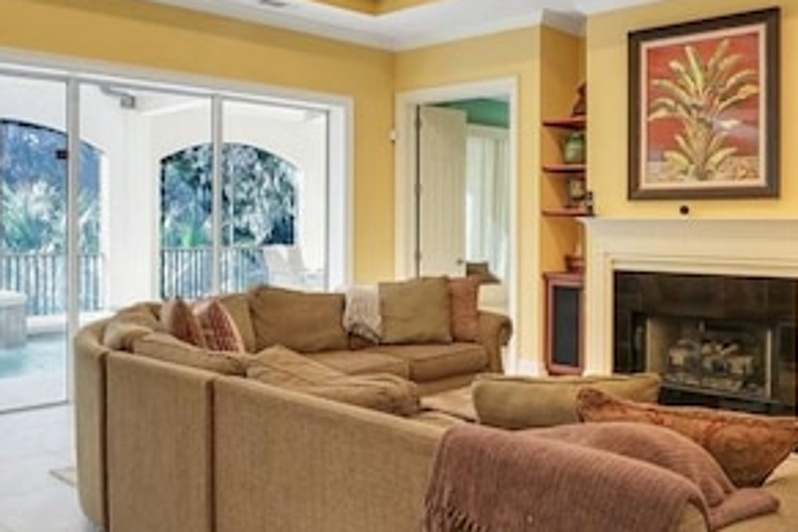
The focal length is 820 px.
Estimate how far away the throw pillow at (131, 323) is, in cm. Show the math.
Edges: (103, 346), (160, 302)
Actual size ≈ 30.2 cm
Apparent size = √((160 − 103)² + (346 − 302)²) = 72 px
Distance = focal length × actual size ÷ apparent size = 820 × 30.2 ÷ 72 = 343.9 cm
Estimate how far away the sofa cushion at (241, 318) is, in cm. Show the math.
Edges: (226, 293), (258, 350)
Actual size ≈ 37.9 cm
Apparent size = √((258 − 226)² + (350 − 293)²) = 65 px
Distance = focal length × actual size ÷ apparent size = 820 × 37.9 ÷ 65 = 478.1 cm
